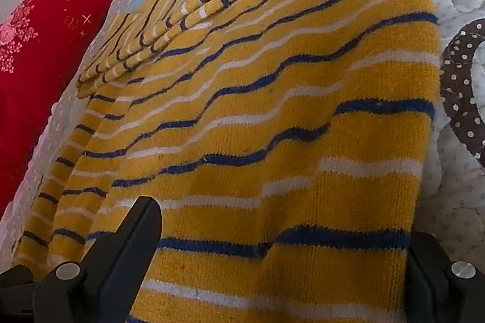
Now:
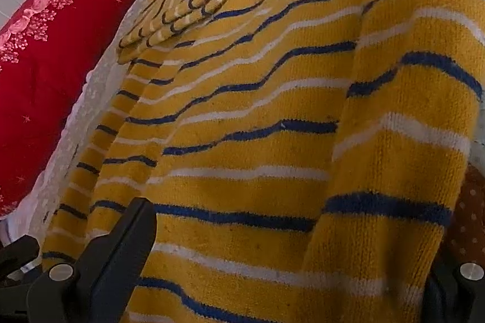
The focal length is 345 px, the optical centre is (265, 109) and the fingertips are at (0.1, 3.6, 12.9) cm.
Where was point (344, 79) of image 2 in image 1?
[261, 116]
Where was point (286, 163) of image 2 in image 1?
[206, 193]
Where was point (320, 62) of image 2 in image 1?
[242, 101]
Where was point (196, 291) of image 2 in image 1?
[134, 308]
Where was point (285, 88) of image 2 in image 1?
[212, 125]
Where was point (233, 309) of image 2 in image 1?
out of view
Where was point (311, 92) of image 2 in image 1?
[232, 129]
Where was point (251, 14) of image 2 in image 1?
[193, 53]
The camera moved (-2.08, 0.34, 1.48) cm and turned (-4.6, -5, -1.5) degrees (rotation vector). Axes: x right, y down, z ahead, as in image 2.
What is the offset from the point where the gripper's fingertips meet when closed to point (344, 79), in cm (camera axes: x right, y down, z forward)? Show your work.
In image 1: (261, 116)
Lens distortion: small
Without the rotation = (261, 116) rotated by (4.6, 5, 1.5) degrees = (291, 89)
Parallax in x = 291 - 344 = -53 px
Pixels from centre = 291 - 265 = 26 px
Depth = (focal length * move right - pixels from centre * move ahead) / parallax = (345 * (-2.08) - 26 * 1.48) / (-53) = (-717.6 - 38.48) / (-53) = -756.08 / (-53) = 14.3 cm
Right of the camera = (x - centre x) * depth / focal length = (344 - 265) * 14.3 / 345 = 3.3 cm
Down from the camera = (y - centre y) * depth / focal length = (79 - 109) * 14.3 / 345 = -1.2 cm
Offset = (right, down, depth) - fingertips = (3.3, -1.2, 14.3) - (0.1, 3.6, 12.9) = (3.2, -4.8, 1.4) cm
Between the fingers? no
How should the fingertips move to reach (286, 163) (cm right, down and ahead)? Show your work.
In image 1: (206, 193)
Lens distortion: small
Without the rotation = (206, 193) rotated by (4.6, 5, 1.5) degrees = (236, 162)
Parallax in x = 236 - 286 = -50 px
Pixels from centre = 236 - 265 = -29 px
Depth = (focal length * move right - pixels from centre * move ahead) / parallax = (345 * (-2.08) - (-29) * 1.48) / (-50) = (-717.6 - (-42.92)) / (-50) = -674.68 / (-50) = 13.5 cm
Right of the camera = (x - centre x) * depth / focal length = (286 - 265) * 13.5 / 345 = 0.8 cm
Down from the camera = (y - centre y) * depth / focal length = (163 - 109) * 13.5 / 345 = 2.1 cm
Offset = (right, down, depth) - fingertips = (0.8, 2.1, 13.5) - (0.1, 3.6, 12.9) = (0.7, -1.5, 0.6) cm
Between the fingers? maybe
